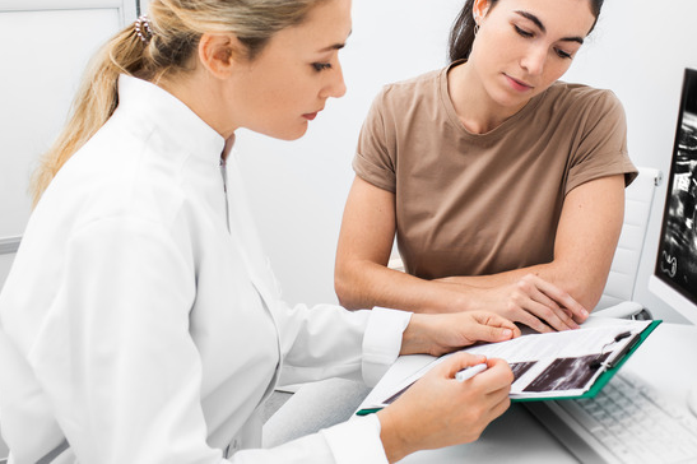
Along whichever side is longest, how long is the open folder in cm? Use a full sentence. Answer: The longest measurement of the open folder is around 36 cm.
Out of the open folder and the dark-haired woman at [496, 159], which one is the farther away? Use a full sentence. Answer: Depth comparison of the open folder and the dark-haired woman at [496, 159]: the farther is the dark-haired woman.
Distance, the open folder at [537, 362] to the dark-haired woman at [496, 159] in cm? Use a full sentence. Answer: The open folder at [537, 362] and the dark-haired woman at [496, 159] are 49 cm apart.
